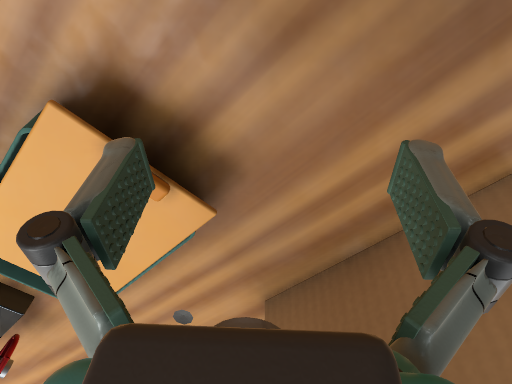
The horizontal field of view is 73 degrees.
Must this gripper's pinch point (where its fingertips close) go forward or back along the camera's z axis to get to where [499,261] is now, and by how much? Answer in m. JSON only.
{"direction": "back", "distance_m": 0.052}

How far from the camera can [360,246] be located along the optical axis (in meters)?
0.306

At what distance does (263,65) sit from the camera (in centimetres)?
20.4

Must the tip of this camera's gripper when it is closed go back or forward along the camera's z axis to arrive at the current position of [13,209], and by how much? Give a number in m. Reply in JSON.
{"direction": "forward", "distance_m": 0.105}

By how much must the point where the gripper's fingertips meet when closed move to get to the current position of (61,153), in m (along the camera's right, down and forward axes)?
(-0.122, -0.012, 0.070)

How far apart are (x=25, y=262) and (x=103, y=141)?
15.9 centimetres

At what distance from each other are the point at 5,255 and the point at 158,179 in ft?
0.566

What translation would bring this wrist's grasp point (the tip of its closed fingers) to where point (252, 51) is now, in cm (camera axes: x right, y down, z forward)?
(-0.7, -7.0, 6.3)

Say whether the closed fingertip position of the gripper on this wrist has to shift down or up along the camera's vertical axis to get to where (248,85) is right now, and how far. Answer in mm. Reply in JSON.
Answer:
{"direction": "up", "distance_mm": 55}

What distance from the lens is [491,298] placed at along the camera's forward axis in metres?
0.087

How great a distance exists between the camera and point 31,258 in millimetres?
93

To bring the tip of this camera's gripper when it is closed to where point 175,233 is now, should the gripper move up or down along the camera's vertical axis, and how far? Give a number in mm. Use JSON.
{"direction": "down", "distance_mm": 41}

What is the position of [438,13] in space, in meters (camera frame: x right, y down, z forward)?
(0.096, -0.094, 0.180)

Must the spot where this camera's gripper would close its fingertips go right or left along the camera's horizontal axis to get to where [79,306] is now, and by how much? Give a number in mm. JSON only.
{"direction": "left", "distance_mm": 48}

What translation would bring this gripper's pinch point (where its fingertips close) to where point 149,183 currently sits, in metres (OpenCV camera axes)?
(-0.049, 0.008, 0.004)

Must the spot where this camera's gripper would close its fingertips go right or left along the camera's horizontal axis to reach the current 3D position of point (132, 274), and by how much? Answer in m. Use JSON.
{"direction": "left", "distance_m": 0.108}

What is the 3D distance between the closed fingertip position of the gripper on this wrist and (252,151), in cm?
11.1

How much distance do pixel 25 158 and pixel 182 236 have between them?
11.0 centimetres

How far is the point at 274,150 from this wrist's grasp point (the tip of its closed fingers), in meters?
0.110

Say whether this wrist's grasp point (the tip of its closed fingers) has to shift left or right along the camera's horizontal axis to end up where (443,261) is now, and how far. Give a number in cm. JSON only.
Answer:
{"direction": "right", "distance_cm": 5.0}
